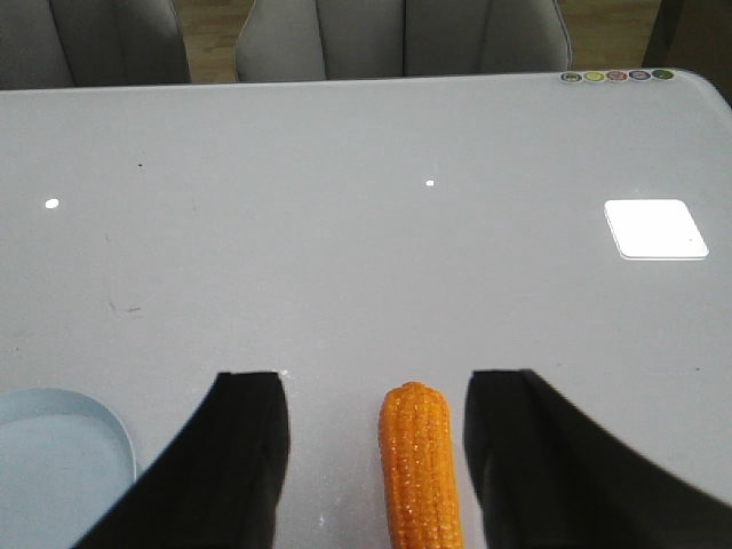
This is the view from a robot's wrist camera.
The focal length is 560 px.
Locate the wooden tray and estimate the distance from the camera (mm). wooden tray not found
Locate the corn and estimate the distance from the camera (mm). x=422, y=463, 330 mm
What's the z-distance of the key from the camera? no key in this image
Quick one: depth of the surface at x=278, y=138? approx. 667 mm
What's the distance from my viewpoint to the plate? approx. 390 mm
